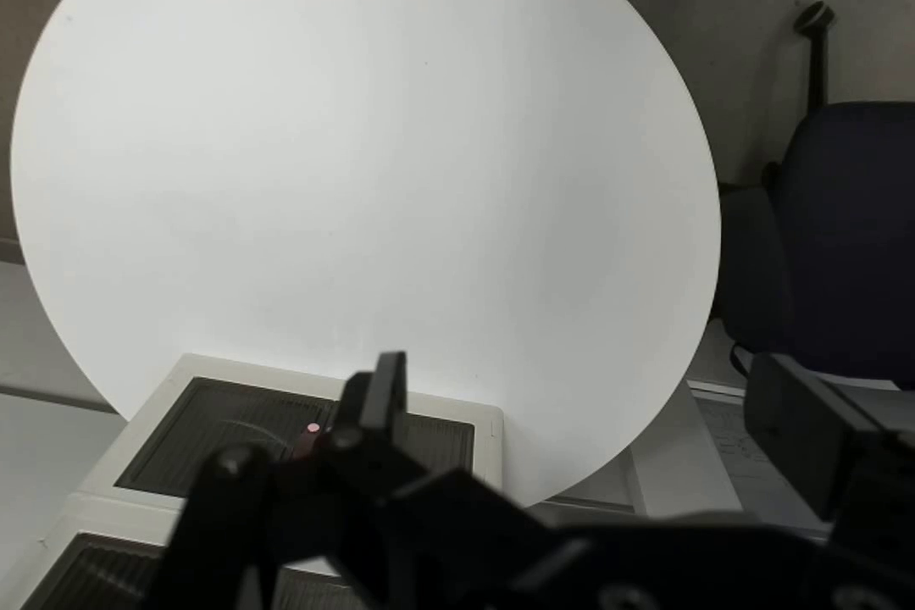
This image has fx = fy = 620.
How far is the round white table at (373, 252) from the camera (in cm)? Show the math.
Actual span ≈ 92.8 cm
Edge pixels: (24, 252), (718, 252)
Span in the image = 718 - 24 = 694 px
Distance = focal length × actual span / span in the image = 620 × 92.8 / 694 = 82.9 cm
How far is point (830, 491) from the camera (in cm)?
12.8
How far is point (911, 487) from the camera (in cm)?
9.6
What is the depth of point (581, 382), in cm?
89.6
